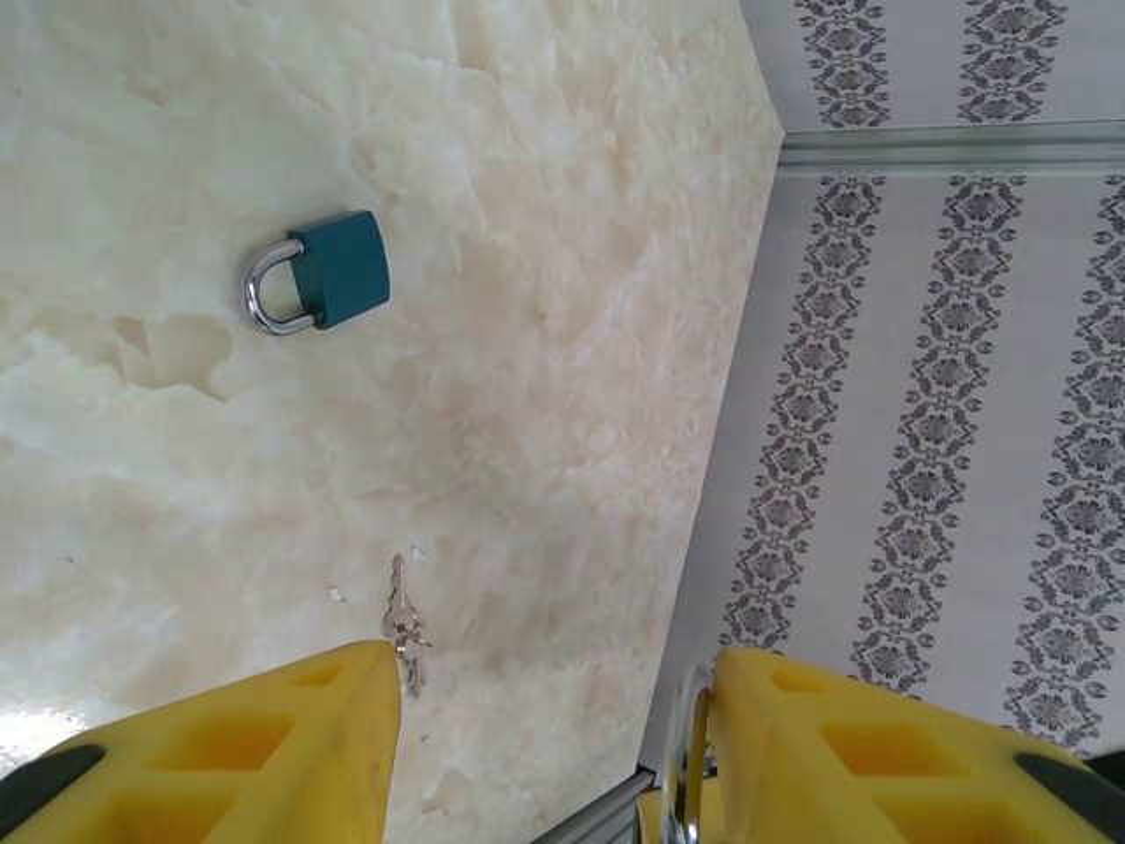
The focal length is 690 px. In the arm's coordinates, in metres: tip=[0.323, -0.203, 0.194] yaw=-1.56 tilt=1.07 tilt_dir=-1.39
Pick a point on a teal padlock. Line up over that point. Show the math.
Teal padlock: pixel (338, 269)
Spot straight below the gripper: left of the picture
Gap right in the picture ≈ 0.119 m
Gap up in the picture ≈ 0.040 m
Picture right, in the arm's axes = (cos(yaw), sin(yaw)) = (cos(-1.56), sin(-1.56)) = (0.011, -1.000)
Picture up, in the arm's axes = (-sin(yaw), cos(yaw)) = (1.000, 0.011)
Move = gap right · picture right + gap up · picture up = 0.119 · (0.011, -1.000) + 0.040 · (1.000, 0.011) = (0.041, -0.119) m
Target = tip + move = (0.323, -0.203) + (0.041, -0.119) = (0.364, -0.322) m
Length of the move = √(0.041² + (-0.119)²) = 0.126 m
Lined up to begin with (within 0.02 m)? 0.126 ≥ 0.02, so no
